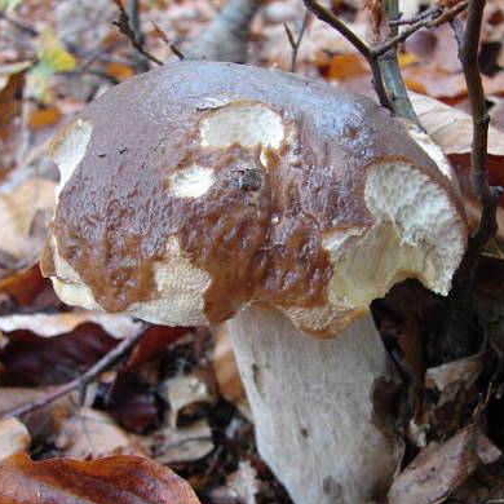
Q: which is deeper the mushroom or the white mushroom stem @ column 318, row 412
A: white mushroom stem
